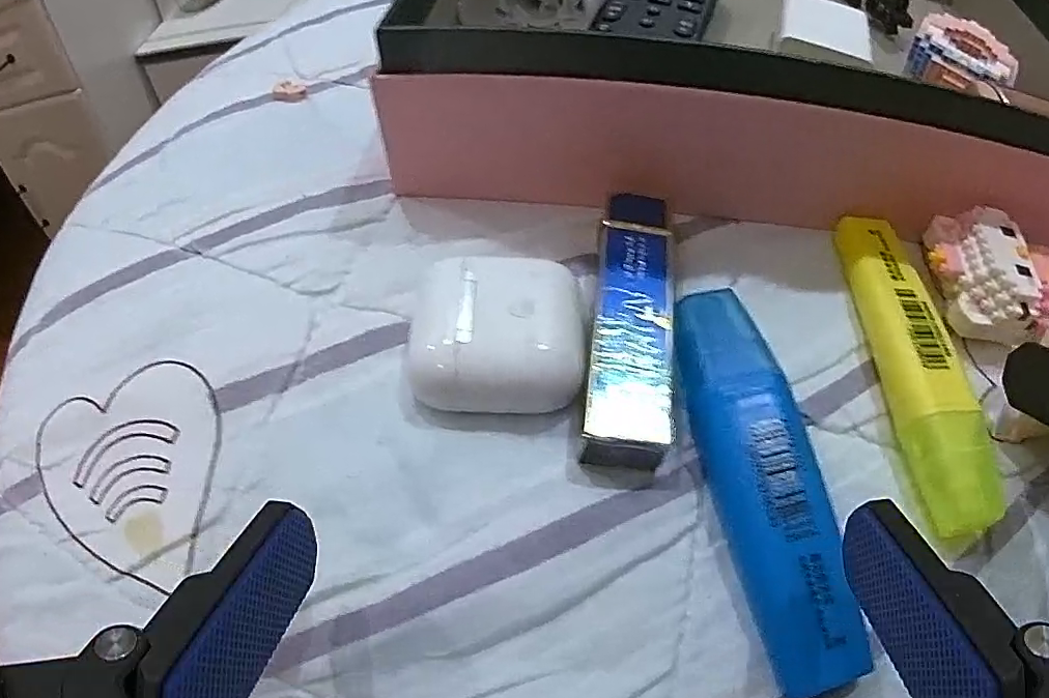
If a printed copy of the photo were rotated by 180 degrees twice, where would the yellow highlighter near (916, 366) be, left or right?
right
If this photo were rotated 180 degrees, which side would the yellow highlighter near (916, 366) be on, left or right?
left
